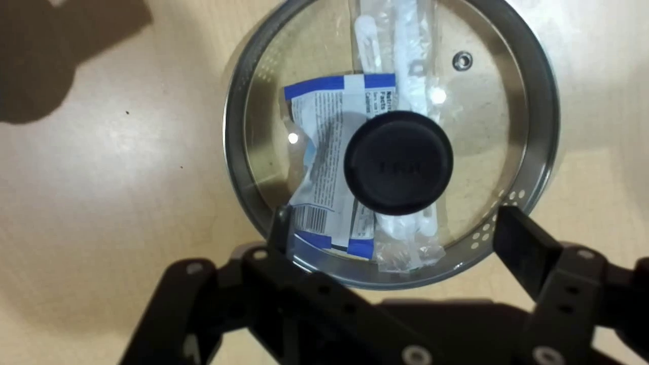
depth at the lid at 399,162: 7.1 in
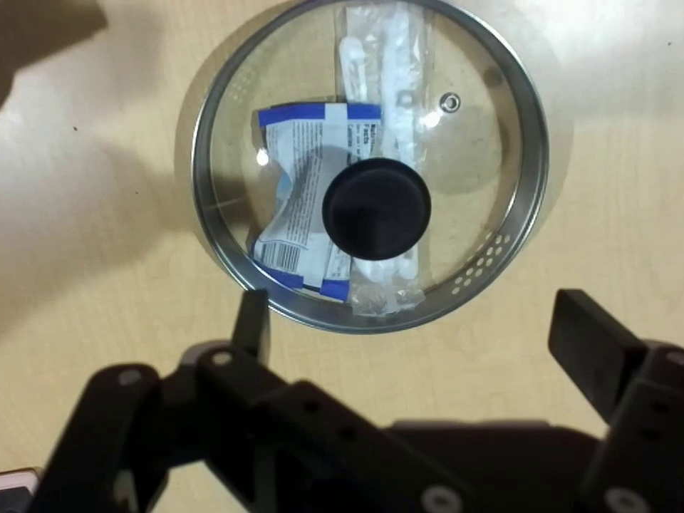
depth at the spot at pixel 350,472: 3.0 in
